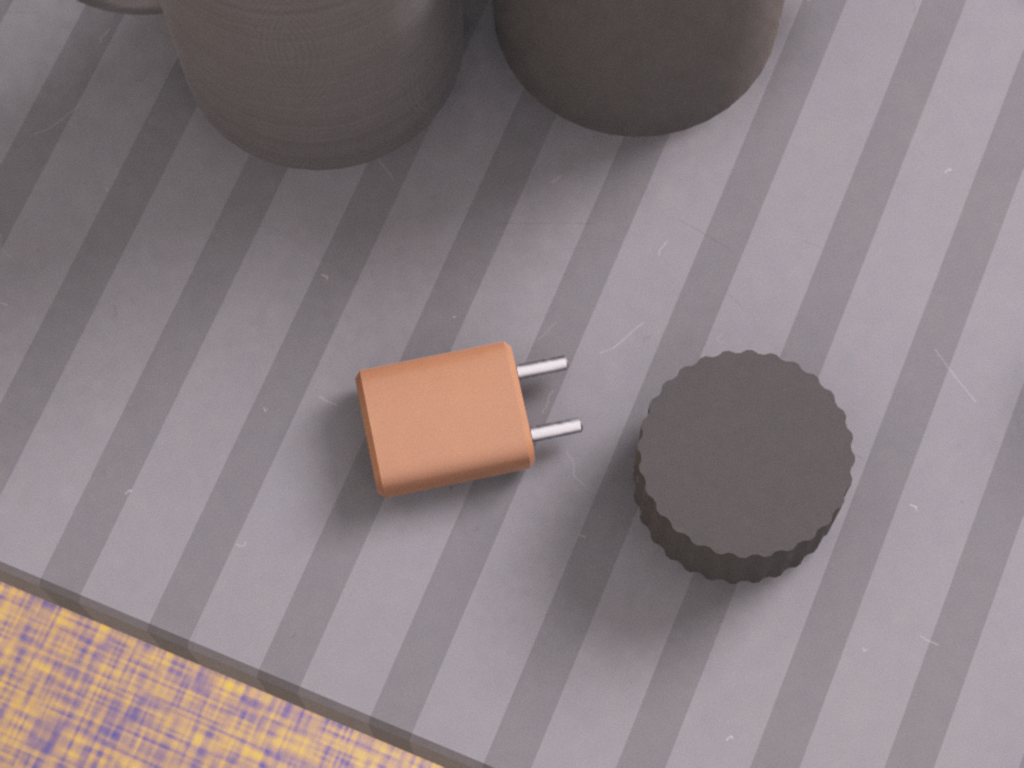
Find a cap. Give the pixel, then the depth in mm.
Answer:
(742, 466), 587 mm

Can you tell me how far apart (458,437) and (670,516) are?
6.5cm

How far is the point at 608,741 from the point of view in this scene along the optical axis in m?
0.595

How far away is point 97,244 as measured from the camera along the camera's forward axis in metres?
0.642

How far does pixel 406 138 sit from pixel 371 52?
0.064m

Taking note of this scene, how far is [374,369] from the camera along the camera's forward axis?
2.015 ft

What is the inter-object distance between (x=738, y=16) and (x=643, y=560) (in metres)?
0.153

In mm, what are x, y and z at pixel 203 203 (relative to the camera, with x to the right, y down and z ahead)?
(-92, -54, 646)

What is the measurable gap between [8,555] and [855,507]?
239 mm

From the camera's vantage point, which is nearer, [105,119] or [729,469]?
[729,469]

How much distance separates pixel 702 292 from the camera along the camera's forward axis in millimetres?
636

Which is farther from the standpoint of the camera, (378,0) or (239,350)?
(239,350)

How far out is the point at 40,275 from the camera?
63.9 centimetres

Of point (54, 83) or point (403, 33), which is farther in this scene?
point (54, 83)

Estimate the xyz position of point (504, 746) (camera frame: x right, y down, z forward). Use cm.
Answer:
(-0.2, 9.9, 59.5)

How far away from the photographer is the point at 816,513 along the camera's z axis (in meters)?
0.583

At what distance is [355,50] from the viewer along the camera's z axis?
1.908ft

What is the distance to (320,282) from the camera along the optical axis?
638 millimetres
